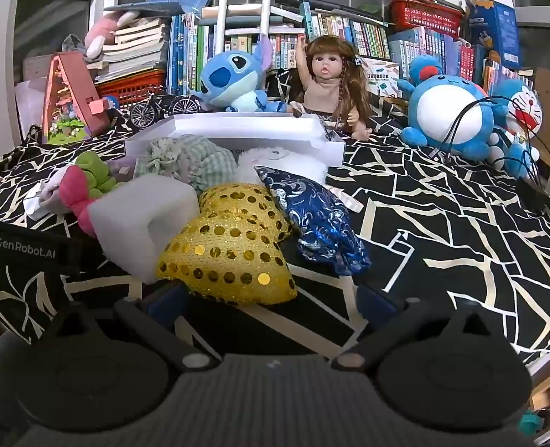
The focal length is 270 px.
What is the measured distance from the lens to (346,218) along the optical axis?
0.17 m

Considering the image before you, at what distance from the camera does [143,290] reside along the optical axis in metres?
0.15

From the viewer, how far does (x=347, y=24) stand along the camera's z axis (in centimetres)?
55.2

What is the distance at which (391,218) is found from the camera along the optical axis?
238 millimetres

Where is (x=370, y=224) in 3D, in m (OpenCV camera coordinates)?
(0.086, 0.001, 0.228)

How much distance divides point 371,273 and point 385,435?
14.7 centimetres

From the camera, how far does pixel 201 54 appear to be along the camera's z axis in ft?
1.89

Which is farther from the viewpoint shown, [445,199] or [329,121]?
[329,121]

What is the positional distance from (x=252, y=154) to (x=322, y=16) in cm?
59.2

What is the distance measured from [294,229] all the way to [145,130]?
1.117 feet

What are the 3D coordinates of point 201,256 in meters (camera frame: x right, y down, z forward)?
(-0.040, 0.017, 0.138)

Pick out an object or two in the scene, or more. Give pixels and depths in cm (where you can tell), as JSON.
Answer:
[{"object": "gold sequin pouch", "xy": [228, 250], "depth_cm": 13.8}, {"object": "white box", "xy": [242, 130]}]

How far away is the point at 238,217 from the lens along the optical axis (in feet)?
0.52

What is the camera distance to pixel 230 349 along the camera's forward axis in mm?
125

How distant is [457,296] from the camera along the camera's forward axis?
5.96 inches

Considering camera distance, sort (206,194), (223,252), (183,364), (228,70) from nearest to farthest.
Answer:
(183,364) < (223,252) < (206,194) < (228,70)

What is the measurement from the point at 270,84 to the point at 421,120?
373 mm

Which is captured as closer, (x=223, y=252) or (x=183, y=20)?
(x=223, y=252)
